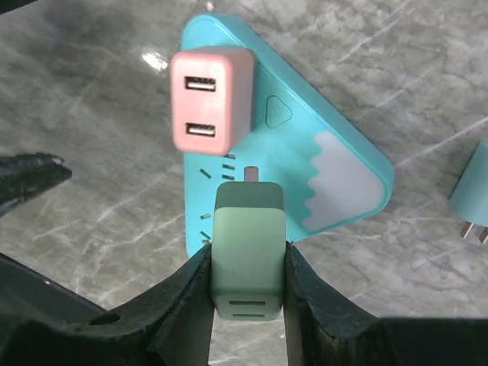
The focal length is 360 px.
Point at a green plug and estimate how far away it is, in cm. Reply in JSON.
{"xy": [248, 267], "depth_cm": 12.1}
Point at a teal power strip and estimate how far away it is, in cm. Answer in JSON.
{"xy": [334, 177], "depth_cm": 18.3}
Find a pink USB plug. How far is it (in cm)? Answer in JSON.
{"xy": [211, 78], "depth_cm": 13.7}
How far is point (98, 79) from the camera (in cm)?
22.4
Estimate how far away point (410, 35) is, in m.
0.191
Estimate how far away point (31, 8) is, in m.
0.210
